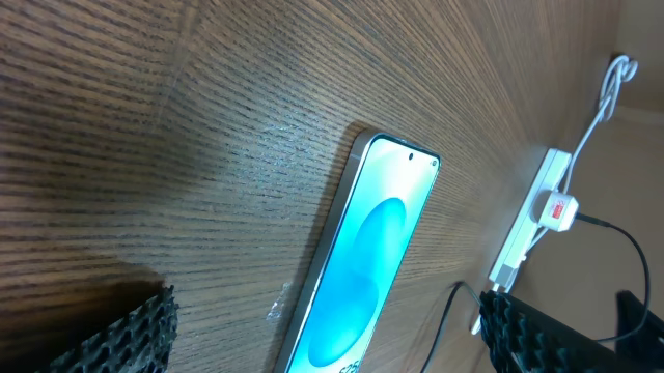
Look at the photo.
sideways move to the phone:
Right 3 centimeters
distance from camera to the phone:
15 centimeters
